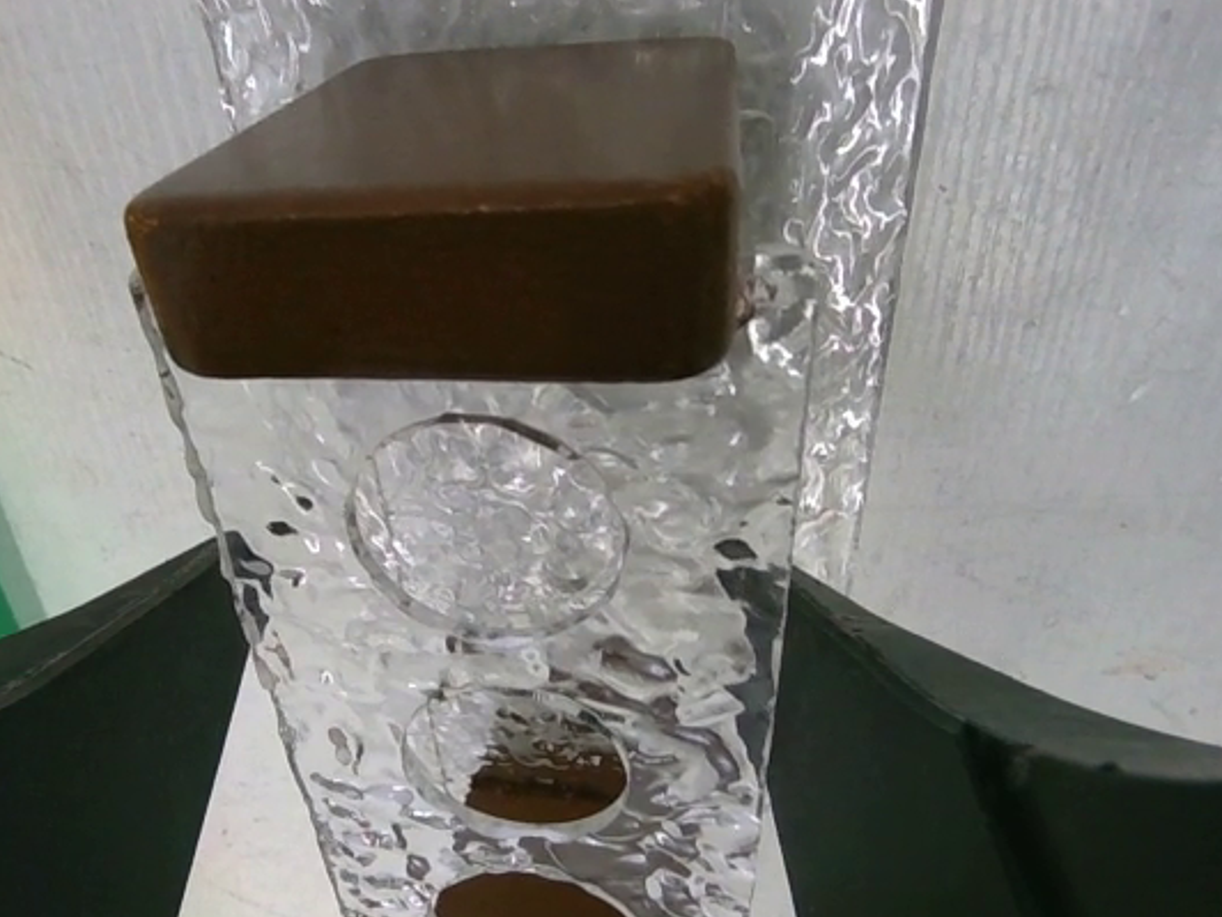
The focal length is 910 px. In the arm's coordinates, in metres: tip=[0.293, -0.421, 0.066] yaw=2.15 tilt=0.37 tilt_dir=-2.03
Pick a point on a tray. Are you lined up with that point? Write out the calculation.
Tray: pixel (825, 49)
Where the gripper would land: (490, 564)
Error right in the image ≈ 0.044 m
Error up in the image ≈ 0.074 m
Image right, in the arm's axes = (cos(yaw), sin(yaw)) = (cos(2.15), sin(2.15)) = (-0.547, 0.837)
Image up, in the arm's axes = (-sin(yaw), cos(yaw)) = (-0.837, -0.547)
Move = error right · image right + error up · image up = 0.044 · (-0.547, 0.837) + 0.074 · (-0.837, -0.547) = (-0.086, -0.004) m
Goal = tip + move = (0.293, -0.421) + (-0.086, -0.004) = (0.207, -0.425) m
Length of the move = √((-0.086)² + (-0.004)²) = 0.086 m
Lined up (within 0.02 m)? 0.086 ≥ 0.02, so no
